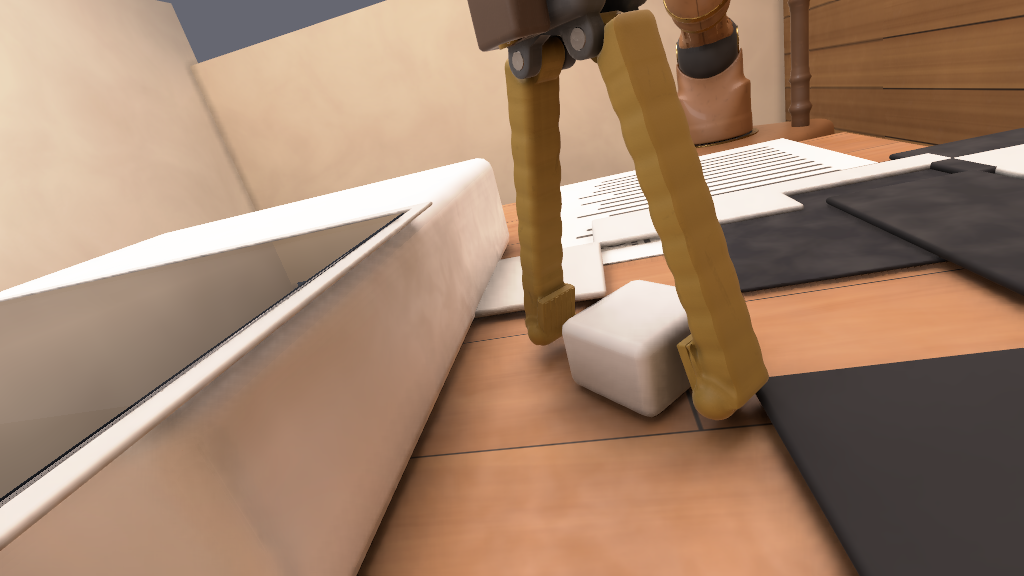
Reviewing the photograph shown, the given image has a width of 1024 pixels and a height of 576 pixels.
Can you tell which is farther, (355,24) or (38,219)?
(355,24)

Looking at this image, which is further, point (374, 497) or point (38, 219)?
point (38, 219)

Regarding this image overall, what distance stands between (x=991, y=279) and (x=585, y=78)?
2097mm

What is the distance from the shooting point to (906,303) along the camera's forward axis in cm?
30.8

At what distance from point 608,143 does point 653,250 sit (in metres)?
1.900

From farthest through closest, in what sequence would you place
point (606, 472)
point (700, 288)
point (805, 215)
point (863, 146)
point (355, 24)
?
point (355, 24) → point (863, 146) → point (805, 215) → point (606, 472) → point (700, 288)

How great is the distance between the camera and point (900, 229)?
38.0 cm

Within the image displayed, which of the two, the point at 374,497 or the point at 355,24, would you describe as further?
the point at 355,24

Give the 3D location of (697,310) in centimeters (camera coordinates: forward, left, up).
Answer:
(22.1, -9.0, -1.1)

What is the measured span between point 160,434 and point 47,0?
103.40 inches

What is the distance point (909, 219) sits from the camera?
0.392m

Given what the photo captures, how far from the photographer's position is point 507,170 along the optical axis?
236.8 cm

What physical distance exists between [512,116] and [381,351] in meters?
0.156

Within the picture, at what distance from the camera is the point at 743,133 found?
114.1cm

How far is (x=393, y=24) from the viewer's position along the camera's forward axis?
2.165m

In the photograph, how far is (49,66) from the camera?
5.712 ft

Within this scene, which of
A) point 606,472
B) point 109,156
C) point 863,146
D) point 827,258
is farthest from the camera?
point 109,156

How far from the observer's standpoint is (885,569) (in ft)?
0.502

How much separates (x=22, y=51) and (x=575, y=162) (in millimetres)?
2212

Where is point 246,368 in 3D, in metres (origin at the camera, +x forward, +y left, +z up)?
(0.166, 0.097, -0.029)

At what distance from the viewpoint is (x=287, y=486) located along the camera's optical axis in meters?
0.172

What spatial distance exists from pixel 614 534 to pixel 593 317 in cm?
12.5

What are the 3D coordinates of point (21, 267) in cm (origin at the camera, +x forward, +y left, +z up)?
(155.5, 167.1, 7.0)
